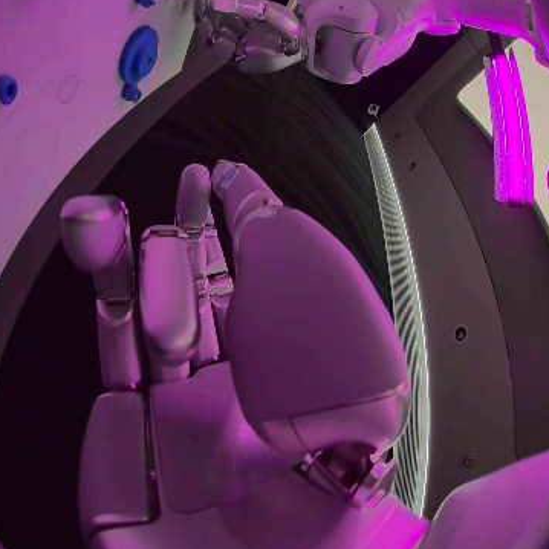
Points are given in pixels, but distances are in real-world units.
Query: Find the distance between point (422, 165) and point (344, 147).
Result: 92 centimeters
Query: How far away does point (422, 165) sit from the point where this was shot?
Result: 180 centimeters
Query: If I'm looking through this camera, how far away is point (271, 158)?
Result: 105 centimeters
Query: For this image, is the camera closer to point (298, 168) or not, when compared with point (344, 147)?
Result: Yep
